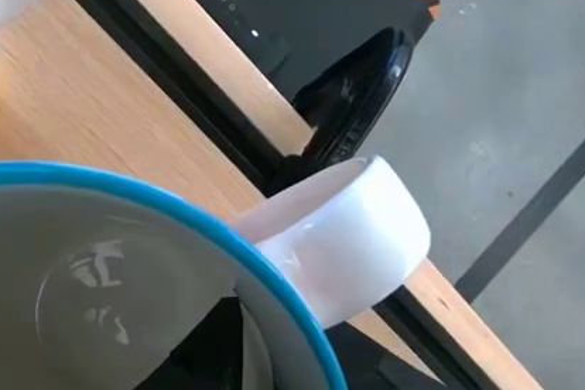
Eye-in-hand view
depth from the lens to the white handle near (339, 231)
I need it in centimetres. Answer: roughly 7.9 cm
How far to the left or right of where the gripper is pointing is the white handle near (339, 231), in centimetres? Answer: right: 0.9 cm
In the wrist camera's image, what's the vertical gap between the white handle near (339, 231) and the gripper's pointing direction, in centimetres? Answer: up: 2.9 cm
